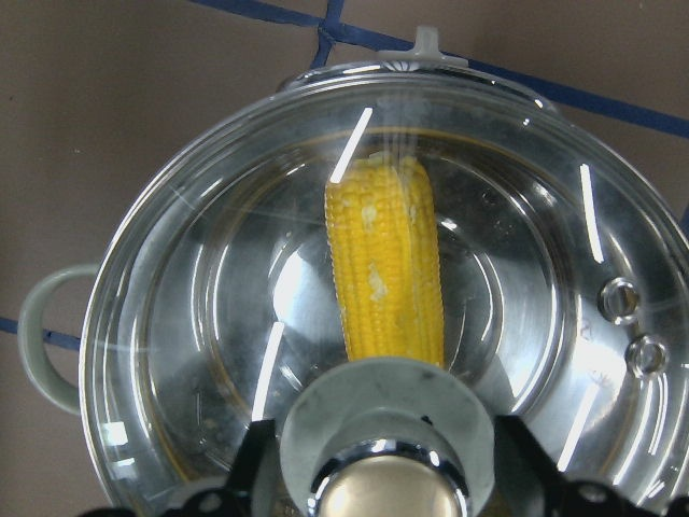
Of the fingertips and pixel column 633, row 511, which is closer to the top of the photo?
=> The fingertips are closer to the top edge than pixel column 633, row 511.
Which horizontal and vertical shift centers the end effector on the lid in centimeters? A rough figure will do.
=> That's 8 centimetres left and 2 centimetres up.
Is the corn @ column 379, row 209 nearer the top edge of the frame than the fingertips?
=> Yes.
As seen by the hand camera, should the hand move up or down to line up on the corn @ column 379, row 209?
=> Looks like up.
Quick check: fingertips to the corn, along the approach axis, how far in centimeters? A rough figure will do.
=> 7 centimetres from the fingertips.
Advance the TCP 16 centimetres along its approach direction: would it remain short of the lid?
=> No
